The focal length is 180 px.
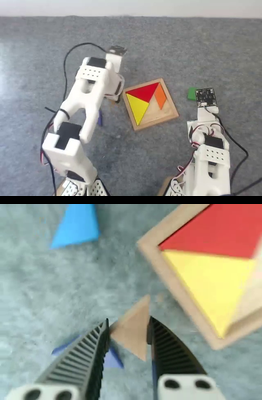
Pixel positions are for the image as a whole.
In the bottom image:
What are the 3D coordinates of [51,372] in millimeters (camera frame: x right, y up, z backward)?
(-34, -31, -82)

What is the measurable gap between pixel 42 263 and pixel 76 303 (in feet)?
0.129

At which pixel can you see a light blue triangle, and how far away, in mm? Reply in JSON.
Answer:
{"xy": [77, 224], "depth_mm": 117}

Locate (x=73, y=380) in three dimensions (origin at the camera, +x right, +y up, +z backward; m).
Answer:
(-0.024, -0.032, -0.078)

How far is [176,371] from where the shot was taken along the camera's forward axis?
0.082 m

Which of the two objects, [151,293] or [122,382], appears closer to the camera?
[151,293]

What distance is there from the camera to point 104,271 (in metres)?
0.142

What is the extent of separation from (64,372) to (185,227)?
11.0cm

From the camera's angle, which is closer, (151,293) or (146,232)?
(146,232)

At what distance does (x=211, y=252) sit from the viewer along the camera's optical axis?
0.420 ft

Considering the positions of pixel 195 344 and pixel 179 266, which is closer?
pixel 179 266

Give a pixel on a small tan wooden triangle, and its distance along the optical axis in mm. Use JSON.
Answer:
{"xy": [133, 331], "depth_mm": 121}

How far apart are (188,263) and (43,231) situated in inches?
4.09

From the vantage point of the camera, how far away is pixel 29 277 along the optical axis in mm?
144

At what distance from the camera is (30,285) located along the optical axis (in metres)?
0.146

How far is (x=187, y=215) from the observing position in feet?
0.383

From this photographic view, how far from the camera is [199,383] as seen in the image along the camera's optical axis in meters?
0.075

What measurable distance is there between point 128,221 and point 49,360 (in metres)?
0.146

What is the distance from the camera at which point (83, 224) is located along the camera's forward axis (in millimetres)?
117
